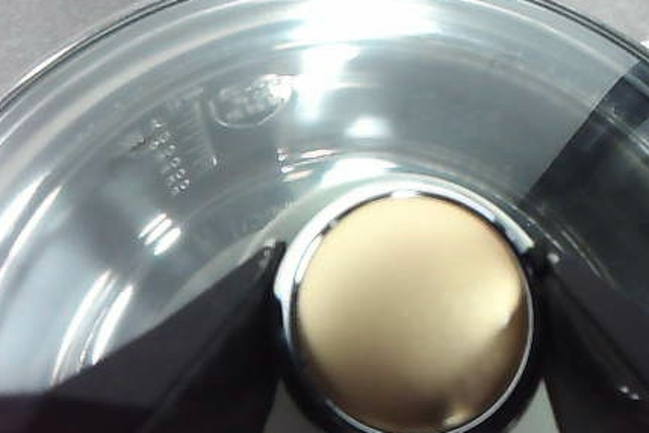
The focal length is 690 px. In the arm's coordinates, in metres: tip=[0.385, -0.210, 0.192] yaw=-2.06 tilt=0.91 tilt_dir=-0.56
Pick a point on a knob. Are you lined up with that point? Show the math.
Knob: at (410, 312)
Spot straight below the gripper: (407, 262)
Error right in the picture: about 0.000 m
Error up in the picture: about -0.015 m
Picture right, in the arm's axes = (cos(yaw), sin(yaw)) = (cos(-2.06), sin(-2.06)) = (-0.470, -0.883)
Picture up, in the arm's axes = (-sin(yaw), cos(yaw)) = (0.883, -0.470)
Move = error right * picture right + error up * picture up = 0.000 * (-0.470, -0.883) + (-0.015) * (0.883, -0.470) = (-0.013, 0.007) m
New position = tip + move = (0.385, -0.210) + (-0.013, 0.007) = (0.372, -0.203) m
Distance to move = sqrt((-0.013)^2 + 0.007^2) = 0.015 m
Lined up (within 0.02 m)? 0.015 < 0.02, so yes
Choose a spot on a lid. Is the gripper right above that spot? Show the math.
Lid: at (141, 140)
Spot straight below the gripper: (407, 262)
Error right in the picture: about -0.075 m
Error up in the picture: about 0.058 m
Picture right, in the arm's axes = (cos(yaw), sin(yaw)) = (cos(-2.06), sin(-2.06)) = (-0.470, -0.883)
Picture up, in the arm's axes = (-sin(yaw), cos(yaw)) = (0.883, -0.470)
Move = error right * picture right + error up * picture up = -0.075 * (-0.470, -0.883) + 0.058 * (0.883, -0.470) = (0.086, 0.039) m
New position = tip + move = (0.385, -0.210) + (0.086, 0.039) = (0.471, -0.171) m
Distance to move = sqrt(0.086^2 + 0.039^2) = 0.094 m
Lined up (within 0.02 m)? 0.094 >= 0.02, so no
